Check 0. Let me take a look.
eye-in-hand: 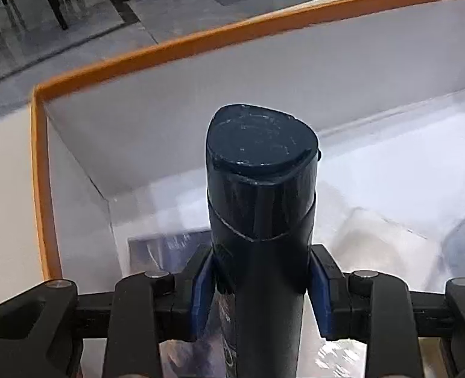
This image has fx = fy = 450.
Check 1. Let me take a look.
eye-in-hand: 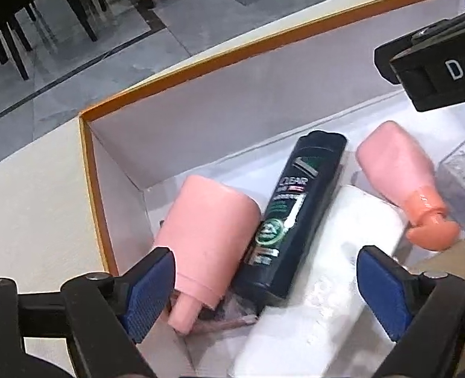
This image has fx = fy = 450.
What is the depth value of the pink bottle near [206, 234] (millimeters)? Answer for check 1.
Roughly 260 mm.
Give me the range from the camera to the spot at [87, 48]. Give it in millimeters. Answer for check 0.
Close to 1627 mm.
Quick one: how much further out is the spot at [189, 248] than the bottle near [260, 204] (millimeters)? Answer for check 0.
141 mm farther.
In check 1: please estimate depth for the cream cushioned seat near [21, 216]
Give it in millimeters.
About 397 mm.
